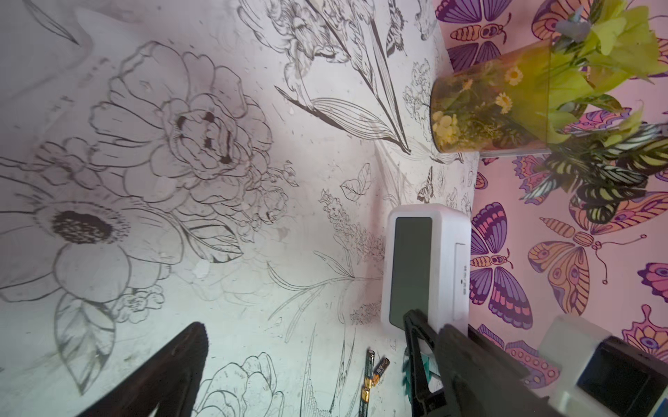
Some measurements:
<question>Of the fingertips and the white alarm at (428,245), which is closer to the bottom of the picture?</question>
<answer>the fingertips</answer>
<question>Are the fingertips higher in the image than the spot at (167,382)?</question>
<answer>yes</answer>
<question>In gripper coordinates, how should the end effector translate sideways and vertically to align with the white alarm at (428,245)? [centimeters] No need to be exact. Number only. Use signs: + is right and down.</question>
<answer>10, 5</answer>
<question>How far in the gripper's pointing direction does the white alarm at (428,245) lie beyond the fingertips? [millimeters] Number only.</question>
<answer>125</answer>
